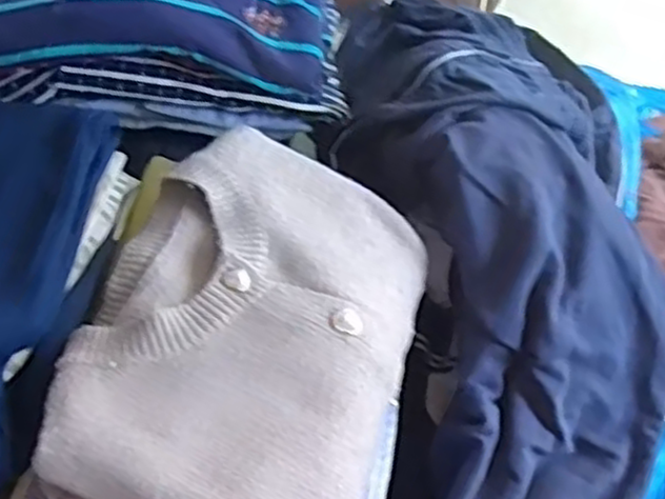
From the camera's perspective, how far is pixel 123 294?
18.63 inches

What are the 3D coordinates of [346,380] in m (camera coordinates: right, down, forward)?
(0.007, 0.074, 0.454)

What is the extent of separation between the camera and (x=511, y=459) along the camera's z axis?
534mm

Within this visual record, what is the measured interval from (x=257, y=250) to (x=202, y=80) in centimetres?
15.5

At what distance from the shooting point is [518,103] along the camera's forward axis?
583 mm

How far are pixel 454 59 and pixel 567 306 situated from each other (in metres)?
0.21

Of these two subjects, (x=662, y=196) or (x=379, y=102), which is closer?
(x=379, y=102)

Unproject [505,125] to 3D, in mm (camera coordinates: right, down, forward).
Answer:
(125, -90, 584)

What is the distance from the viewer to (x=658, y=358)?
1.873 feet

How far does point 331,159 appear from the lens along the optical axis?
0.65 meters

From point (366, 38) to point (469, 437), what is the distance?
354mm

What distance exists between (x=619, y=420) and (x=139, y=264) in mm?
344

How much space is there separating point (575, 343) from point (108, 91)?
1.232 feet

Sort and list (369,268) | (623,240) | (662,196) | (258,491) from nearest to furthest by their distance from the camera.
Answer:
(258,491) → (369,268) → (623,240) → (662,196)

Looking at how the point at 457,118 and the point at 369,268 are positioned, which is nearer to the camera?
the point at 369,268

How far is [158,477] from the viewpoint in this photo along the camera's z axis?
0.40 metres

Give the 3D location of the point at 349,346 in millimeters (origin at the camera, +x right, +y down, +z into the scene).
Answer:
(9, 56, 463)

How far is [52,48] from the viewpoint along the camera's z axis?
21.41 inches

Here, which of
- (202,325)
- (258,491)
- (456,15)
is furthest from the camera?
(456,15)

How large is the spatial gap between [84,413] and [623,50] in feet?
4.90

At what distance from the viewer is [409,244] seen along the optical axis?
56.1 centimetres

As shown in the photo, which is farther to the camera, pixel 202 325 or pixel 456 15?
pixel 456 15

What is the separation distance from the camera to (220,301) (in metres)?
0.47
